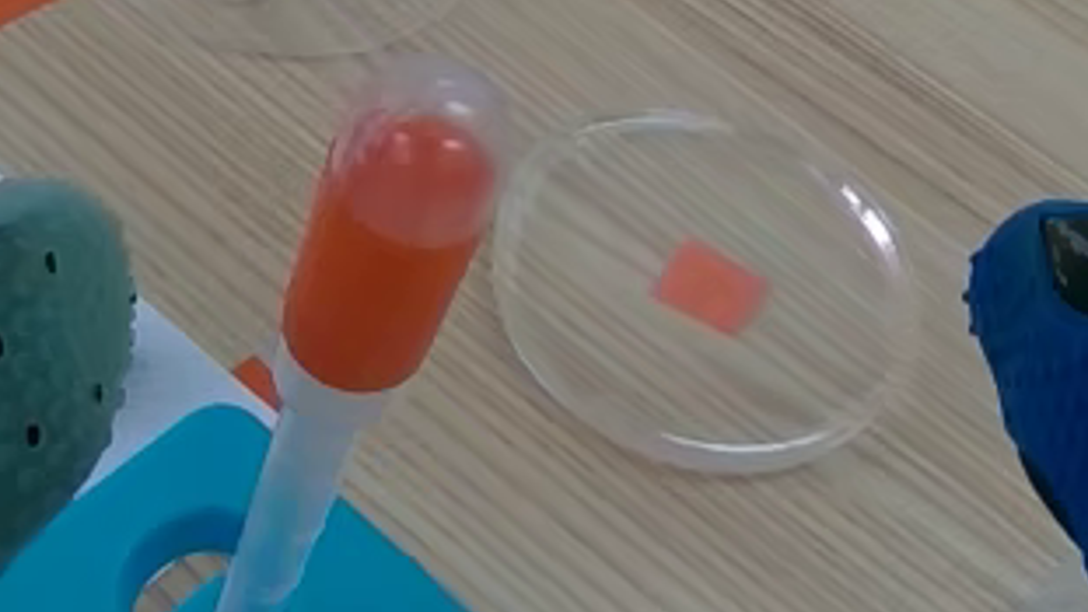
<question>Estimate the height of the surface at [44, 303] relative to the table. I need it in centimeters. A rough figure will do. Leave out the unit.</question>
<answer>13</answer>
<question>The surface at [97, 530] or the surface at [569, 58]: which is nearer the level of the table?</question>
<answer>surface at [569, 58]</answer>
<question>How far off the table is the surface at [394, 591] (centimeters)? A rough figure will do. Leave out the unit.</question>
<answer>7</answer>
